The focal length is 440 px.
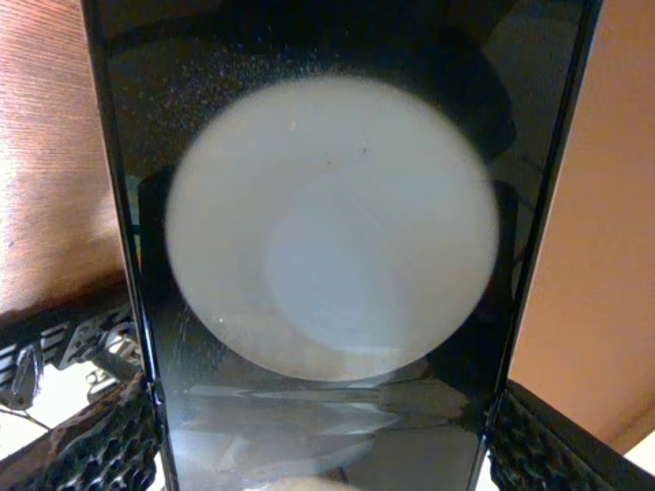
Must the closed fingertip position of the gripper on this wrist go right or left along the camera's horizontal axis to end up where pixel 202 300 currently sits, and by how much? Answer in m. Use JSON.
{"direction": "left", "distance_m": 0.023}

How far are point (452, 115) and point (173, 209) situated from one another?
48 millimetres

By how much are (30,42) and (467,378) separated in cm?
25.8

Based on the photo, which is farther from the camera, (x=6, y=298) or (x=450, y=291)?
(x=6, y=298)

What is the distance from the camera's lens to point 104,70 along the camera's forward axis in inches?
2.65

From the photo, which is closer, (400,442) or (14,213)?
(400,442)

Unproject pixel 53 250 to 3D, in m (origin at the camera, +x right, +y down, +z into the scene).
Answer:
(-0.211, 0.004, 0.341)

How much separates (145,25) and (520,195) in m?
0.065

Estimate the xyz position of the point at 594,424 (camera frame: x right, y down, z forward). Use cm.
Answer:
(49.9, 33.6, 81.5)

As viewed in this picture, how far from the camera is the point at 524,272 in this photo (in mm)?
80

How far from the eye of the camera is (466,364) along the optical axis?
8.7cm

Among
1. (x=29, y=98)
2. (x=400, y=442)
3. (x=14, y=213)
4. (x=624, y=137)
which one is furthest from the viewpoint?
(x=624, y=137)

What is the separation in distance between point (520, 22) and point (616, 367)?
35.52 inches

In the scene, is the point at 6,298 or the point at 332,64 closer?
the point at 332,64

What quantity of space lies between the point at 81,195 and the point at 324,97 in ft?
1.035

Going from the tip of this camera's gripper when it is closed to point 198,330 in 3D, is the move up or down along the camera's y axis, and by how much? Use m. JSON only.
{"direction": "up", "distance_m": 0.018}

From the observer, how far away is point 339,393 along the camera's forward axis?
0.089 metres

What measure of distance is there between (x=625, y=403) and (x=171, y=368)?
93.8cm

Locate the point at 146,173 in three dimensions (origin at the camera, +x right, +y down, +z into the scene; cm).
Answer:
(-3.0, -1.2, 7.3)

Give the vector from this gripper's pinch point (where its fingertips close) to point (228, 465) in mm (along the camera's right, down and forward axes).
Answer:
(-22, 15, 2)

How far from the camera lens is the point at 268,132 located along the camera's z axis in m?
0.070

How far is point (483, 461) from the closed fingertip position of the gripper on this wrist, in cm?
3.8

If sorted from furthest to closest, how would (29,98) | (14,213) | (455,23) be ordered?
(14,213) → (29,98) → (455,23)

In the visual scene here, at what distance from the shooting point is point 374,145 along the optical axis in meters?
0.071

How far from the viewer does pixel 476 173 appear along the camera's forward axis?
2.87 inches

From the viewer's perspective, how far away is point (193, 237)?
7.6 centimetres

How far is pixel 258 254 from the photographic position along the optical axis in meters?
0.078
